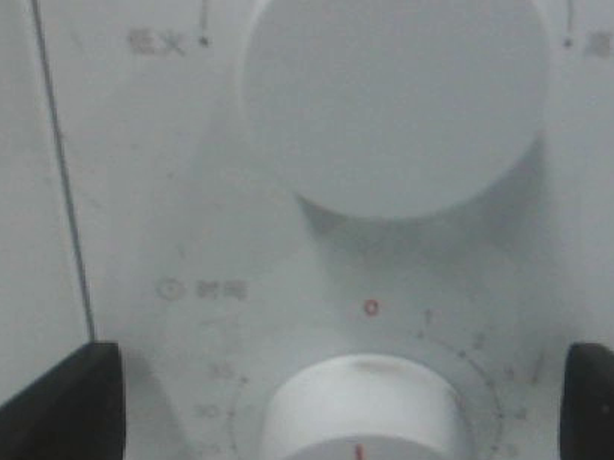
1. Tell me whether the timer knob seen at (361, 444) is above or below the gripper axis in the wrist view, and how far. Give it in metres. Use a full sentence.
To line the gripper up with the timer knob seen at (361, 444) in its own frame, it must move 0.004 metres down.
